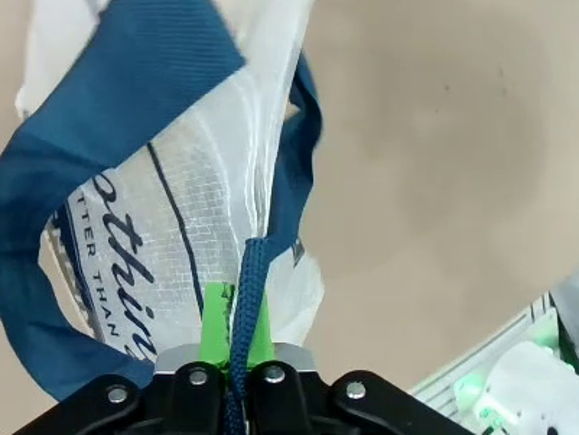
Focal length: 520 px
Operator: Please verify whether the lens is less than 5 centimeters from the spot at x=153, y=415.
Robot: no
